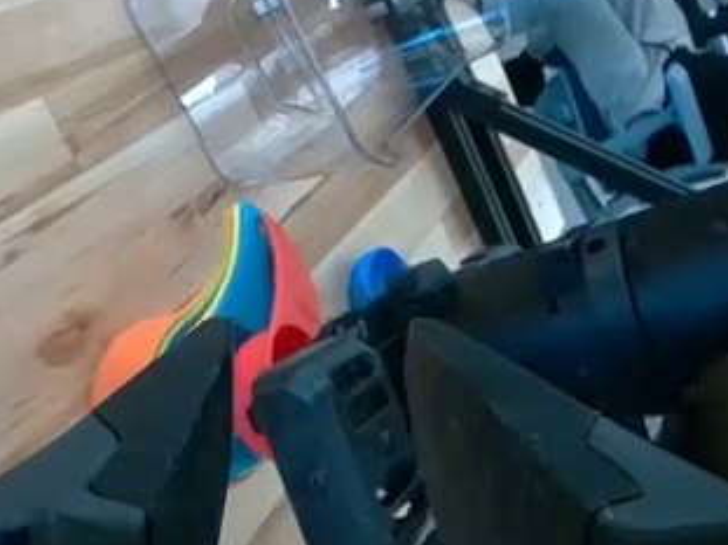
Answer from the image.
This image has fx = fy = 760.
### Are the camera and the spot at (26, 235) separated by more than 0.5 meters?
nope

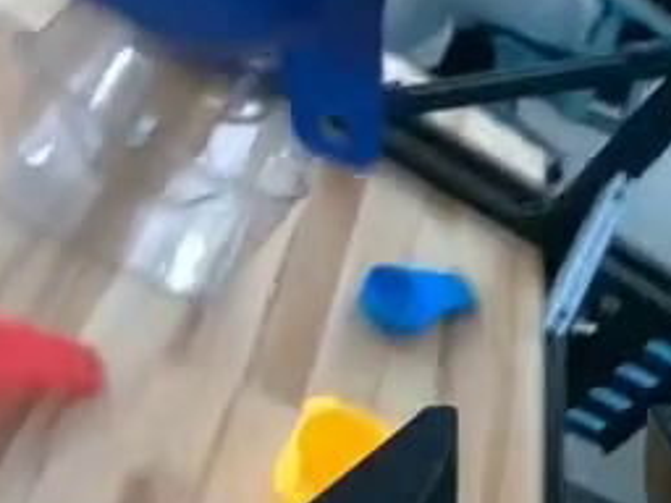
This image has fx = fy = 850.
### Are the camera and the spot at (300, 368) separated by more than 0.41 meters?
yep

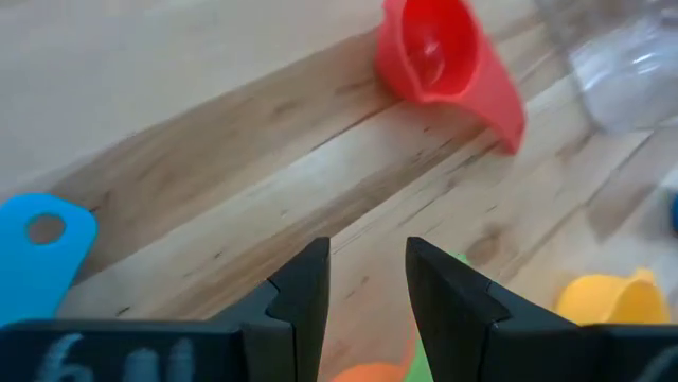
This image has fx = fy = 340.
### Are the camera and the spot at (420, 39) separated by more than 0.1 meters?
yep

